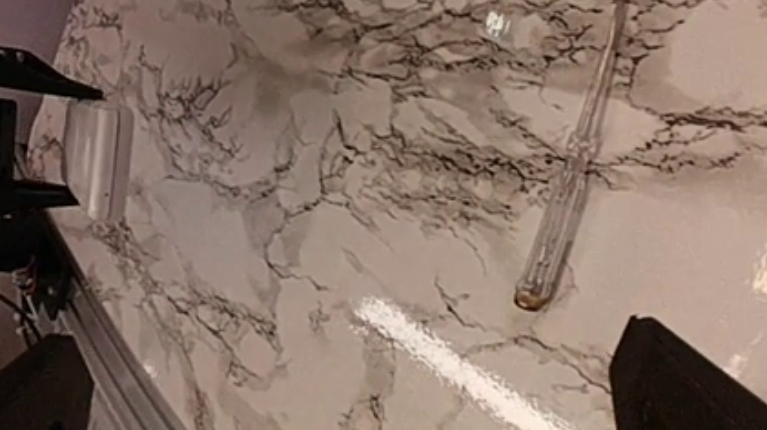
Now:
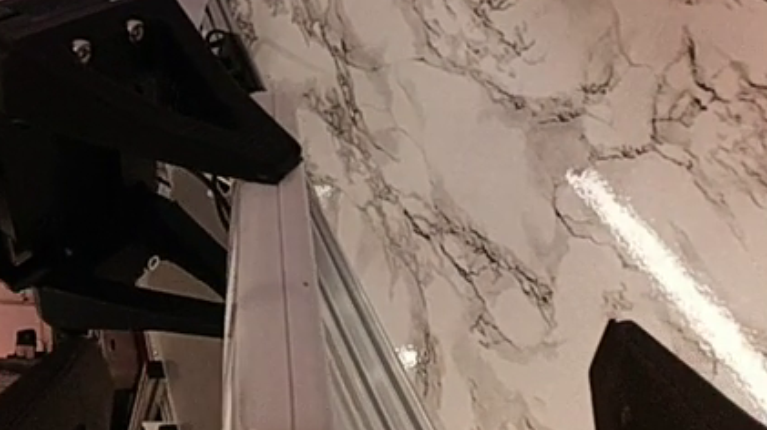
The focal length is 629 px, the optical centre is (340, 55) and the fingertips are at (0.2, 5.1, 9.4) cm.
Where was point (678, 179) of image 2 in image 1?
[341, 215]
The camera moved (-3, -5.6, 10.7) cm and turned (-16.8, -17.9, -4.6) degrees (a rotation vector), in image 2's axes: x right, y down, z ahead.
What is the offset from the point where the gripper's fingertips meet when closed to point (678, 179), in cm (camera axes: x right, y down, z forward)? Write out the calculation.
Same point in image 1: (341, 215)
Lens distortion: too large to triangulate
Depth ≈ 21.7 cm
Right of the camera ≈ 13.1 cm
Down from the camera ≈ 4.8 cm
From the fingertips = (right, down, depth) − fingertips = (13.1, 4.8, 21.7) − (0.2, 5.1, 9.4) = (12.9, -0.3, 12.3) cm
Would the fingertips close on that exact spot? no
